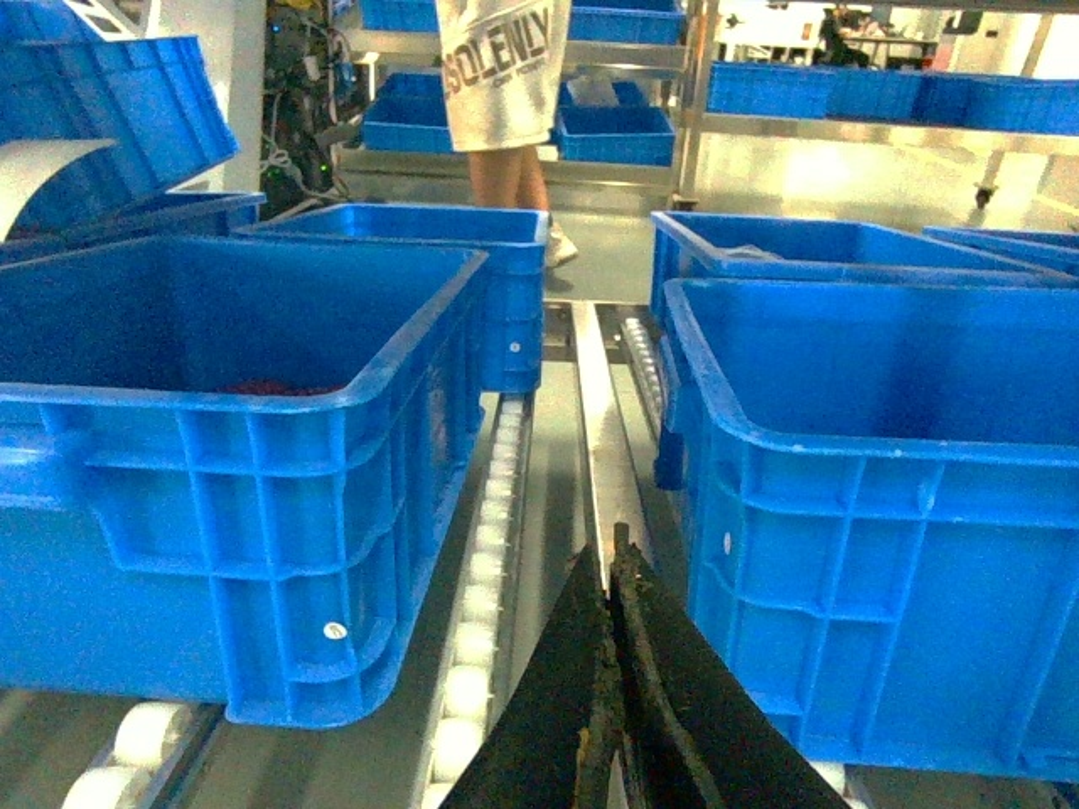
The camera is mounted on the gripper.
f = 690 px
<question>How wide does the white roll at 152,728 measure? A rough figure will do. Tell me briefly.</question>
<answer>Probably around 1 inch.</answer>
